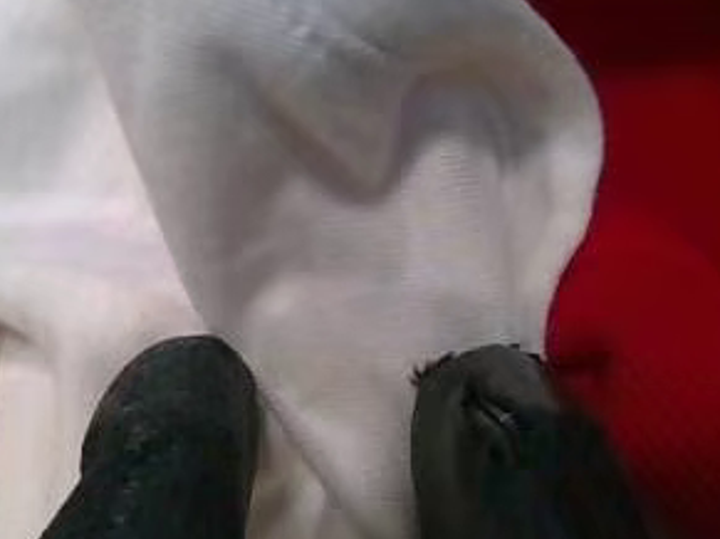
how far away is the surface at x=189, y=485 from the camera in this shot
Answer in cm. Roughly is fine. The surface at x=189, y=485 sits about 7 cm away.
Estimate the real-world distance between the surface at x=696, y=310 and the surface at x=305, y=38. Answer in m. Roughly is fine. Around 0.04 m.
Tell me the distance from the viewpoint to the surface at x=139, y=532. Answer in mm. The depth is 66 mm.
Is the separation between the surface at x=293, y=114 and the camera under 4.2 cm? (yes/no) no
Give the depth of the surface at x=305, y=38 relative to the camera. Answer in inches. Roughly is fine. Around 4 in.
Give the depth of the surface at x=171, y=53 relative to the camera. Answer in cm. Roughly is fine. I'd estimate 9 cm.
